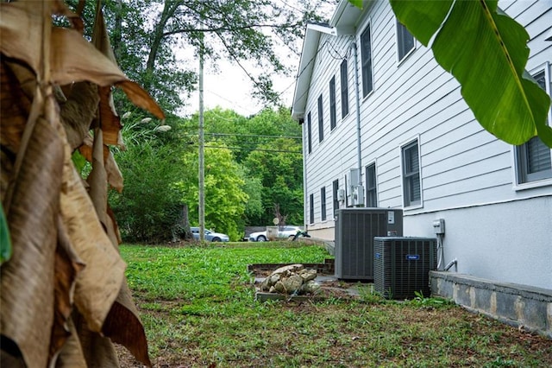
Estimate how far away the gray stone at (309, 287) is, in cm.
657.0
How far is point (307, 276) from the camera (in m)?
6.727
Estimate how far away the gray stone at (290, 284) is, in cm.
649.2
